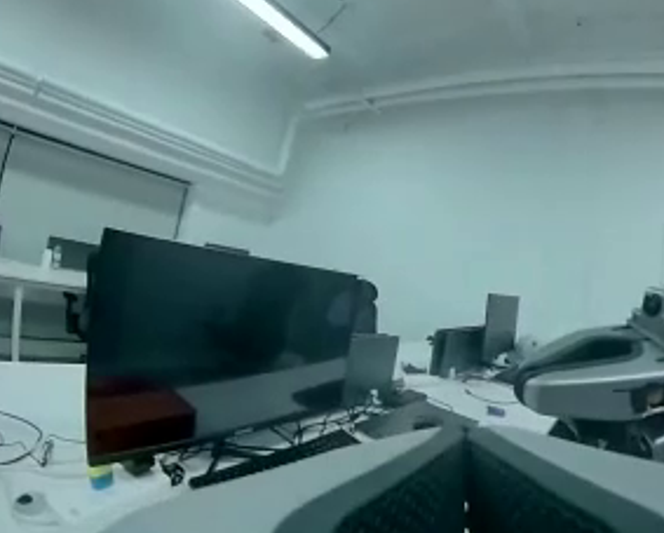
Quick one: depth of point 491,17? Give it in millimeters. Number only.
2355

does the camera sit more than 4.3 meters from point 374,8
nope

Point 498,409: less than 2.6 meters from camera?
yep

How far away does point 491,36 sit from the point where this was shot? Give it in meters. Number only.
2.559

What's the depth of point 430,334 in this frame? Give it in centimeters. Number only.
289.1

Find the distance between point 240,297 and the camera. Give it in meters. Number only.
0.720

